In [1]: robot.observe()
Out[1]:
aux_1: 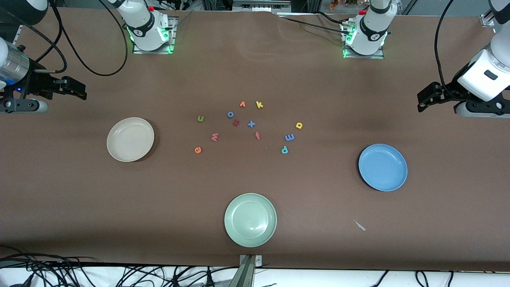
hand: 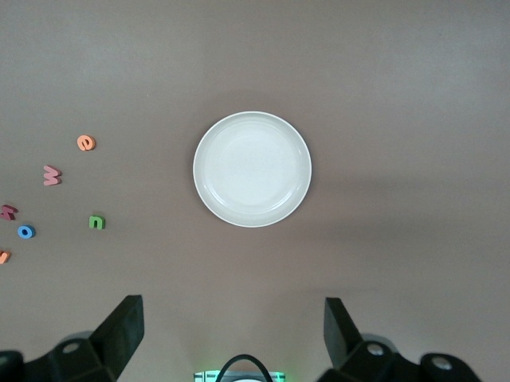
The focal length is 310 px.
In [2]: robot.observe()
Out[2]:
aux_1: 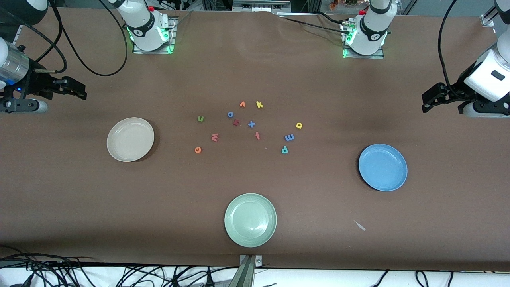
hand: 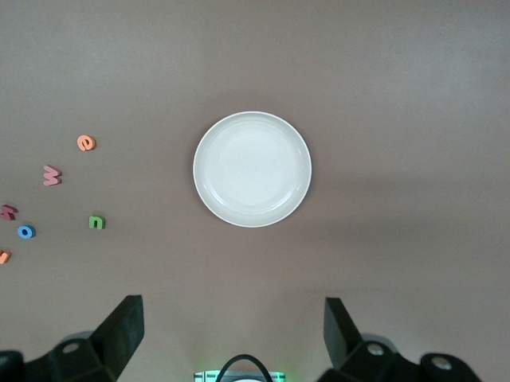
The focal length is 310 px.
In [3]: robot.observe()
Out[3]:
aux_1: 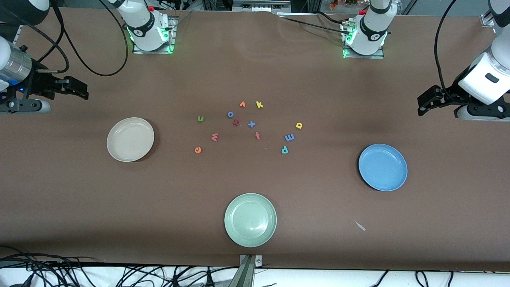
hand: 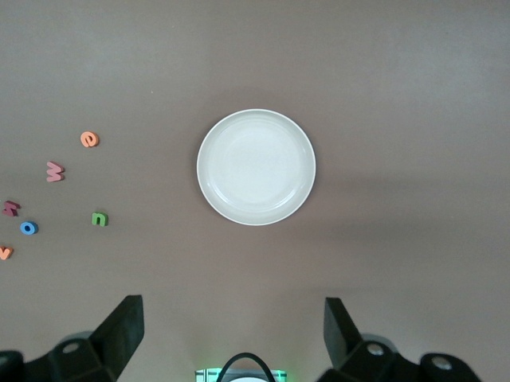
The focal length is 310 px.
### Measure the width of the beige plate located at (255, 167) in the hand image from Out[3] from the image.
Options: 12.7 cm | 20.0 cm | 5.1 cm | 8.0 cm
20.0 cm

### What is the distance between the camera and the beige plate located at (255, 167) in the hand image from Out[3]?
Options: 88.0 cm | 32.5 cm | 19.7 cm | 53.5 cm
53.5 cm

